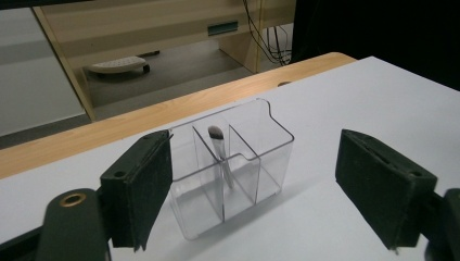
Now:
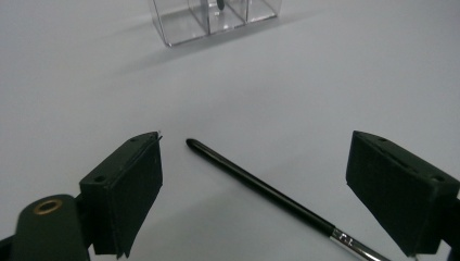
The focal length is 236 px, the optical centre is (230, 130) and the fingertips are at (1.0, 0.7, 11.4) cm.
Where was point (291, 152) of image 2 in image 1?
out of view
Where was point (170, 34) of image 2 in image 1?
[188, 223]
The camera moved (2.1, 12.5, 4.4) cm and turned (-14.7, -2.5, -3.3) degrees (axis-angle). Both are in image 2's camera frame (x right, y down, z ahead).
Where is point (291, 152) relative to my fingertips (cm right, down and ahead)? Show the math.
Same point in image 1: out of view, so can't triangulate
Depth by eye ≈ 15.8 cm
Right of the camera = (x − centre x) × depth ÷ focal length = (291 − 230) × 15.8 ÷ 236 = 4.1 cm
Down from the camera = (y − centre y) × depth ÷ focal length = (152 − 130) × 15.8 ÷ 236 = 1.5 cm
From the fingertips = (right, down, depth) − fingertips = (4.1, 1.5, 15.8) − (1.0, 0.7, 11.4) = (3.1, 0.8, 4.4) cm
Would closing now pinch that exact spot? no
